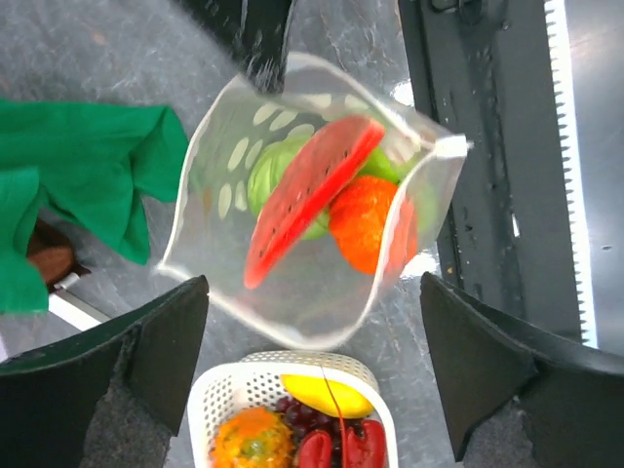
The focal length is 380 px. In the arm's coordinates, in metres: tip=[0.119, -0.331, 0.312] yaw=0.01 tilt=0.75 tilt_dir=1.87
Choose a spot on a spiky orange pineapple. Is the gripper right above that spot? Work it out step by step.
Spiky orange pineapple: pixel (254, 439)
Spot straight below the gripper: (364, 232)
Error right in the image ~ -0.137 m
Error up in the image ~ -0.261 m
Image right, in the arm's axes = (cos(yaw), sin(yaw)) = (cos(0.01), sin(0.01)) = (1.000, 0.010)
Image up, in the arm's axes = (-sin(yaw), cos(yaw)) = (-0.010, 1.000)
Move = error right * image right + error up * image up = -0.137 * (1.000, 0.010) + (-0.261) * (-0.010, 1.000) = (-0.134, -0.262) m
New position = tip + move = (0.119, -0.331) + (-0.134, -0.262) = (-0.015, -0.593) m
Distance to move = sqrt((-0.134)**2 + (-0.262)**2) = 0.294 m
Lined up (within 0.02 m)? 0.294 >= 0.02, so no
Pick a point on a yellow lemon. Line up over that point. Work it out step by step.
Yellow lemon: pixel (310, 390)
Spot straight below the gripper: (364, 232)
Error right in the image ~ -0.075 m
Error up in the image ~ -0.201 m
Image right, in the arm's axes = (cos(yaw), sin(yaw)) = (cos(0.01), sin(0.01)) = (1.000, 0.010)
Image up, in the arm's axes = (-sin(yaw), cos(yaw)) = (-0.010, 1.000)
Move = error right * image right + error up * image up = -0.075 * (1.000, 0.010) + (-0.201) * (-0.010, 1.000) = (-0.073, -0.202) m
New position = tip + move = (0.119, -0.331) + (-0.073, -0.202) = (0.046, -0.533) m
Distance to move = sqrt((-0.073)**2 + (-0.202)**2) = 0.215 m
Lined up before moving (within 0.02 m)? 0.215 >= 0.02, so no
